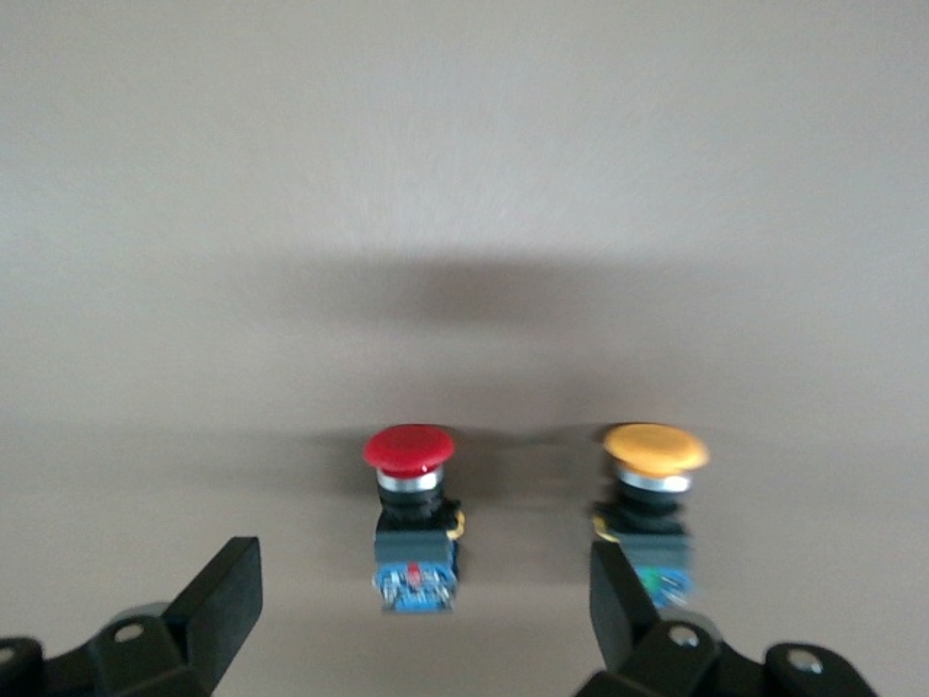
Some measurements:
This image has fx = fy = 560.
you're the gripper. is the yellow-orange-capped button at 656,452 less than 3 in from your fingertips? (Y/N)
N.
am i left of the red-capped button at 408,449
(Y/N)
N.
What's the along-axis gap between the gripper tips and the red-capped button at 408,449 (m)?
0.082 m.
